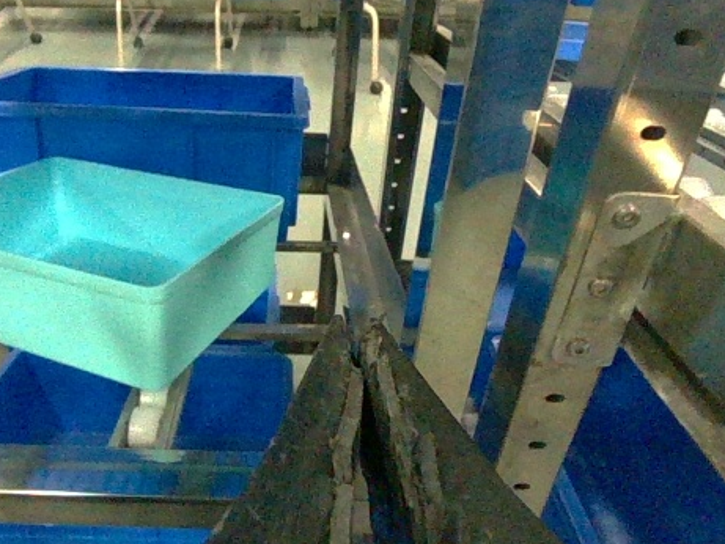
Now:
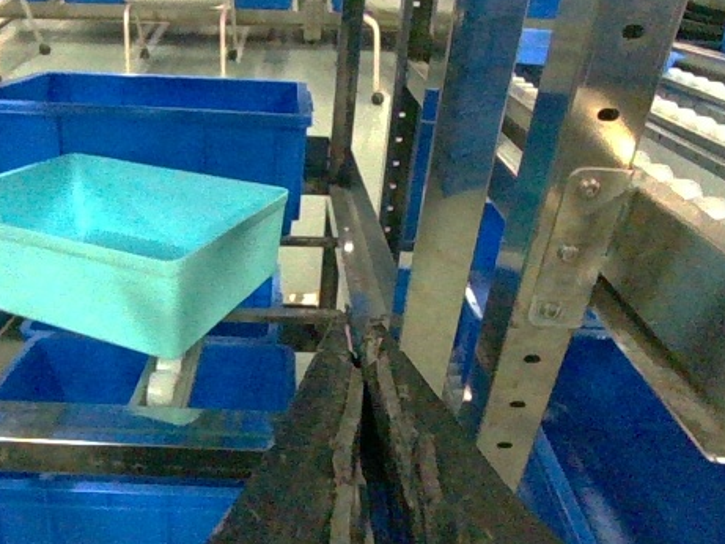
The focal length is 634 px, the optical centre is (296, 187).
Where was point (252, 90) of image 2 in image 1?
[246, 86]
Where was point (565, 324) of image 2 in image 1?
[594, 362]
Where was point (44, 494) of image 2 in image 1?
[25, 527]
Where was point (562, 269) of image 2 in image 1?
[592, 304]
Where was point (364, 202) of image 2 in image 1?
[363, 202]
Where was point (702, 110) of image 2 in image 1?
[724, 108]
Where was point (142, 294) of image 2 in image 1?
[123, 323]
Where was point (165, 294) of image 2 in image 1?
[148, 323]
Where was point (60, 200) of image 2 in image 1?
[41, 209]
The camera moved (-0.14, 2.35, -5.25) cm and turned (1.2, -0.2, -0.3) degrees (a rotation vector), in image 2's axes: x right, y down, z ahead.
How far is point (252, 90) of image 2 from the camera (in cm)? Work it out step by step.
Same point in image 1: (246, 86)
Lens distortion: small
Without the rotation = (246, 86) rotated by (-1.2, 0.2, 0.3) degrees = (249, 99)
Disparity in y = 99 − 90 = 9 px, too small to triangulate
Estimated depth ≈ 114.2 cm
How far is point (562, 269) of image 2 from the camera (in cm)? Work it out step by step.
Same point in image 1: (592, 304)
Lens distortion: small
Without the rotation = (592, 304) rotated by (-1.2, 0.2, 0.3) degrees = (595, 320)
Disparity in y = 320 − 269 = 51 px
Pixels from centre = 320 − 187 = 133 px
Depth = (focal length × move down − pixels from centre × move ahead) / disparity = (634 × 2.35 − 133 × (-5.25)) / 51 = (1489.9 − (-698.25)) / 51 = 2188.15 / 51 = 42.9 cm
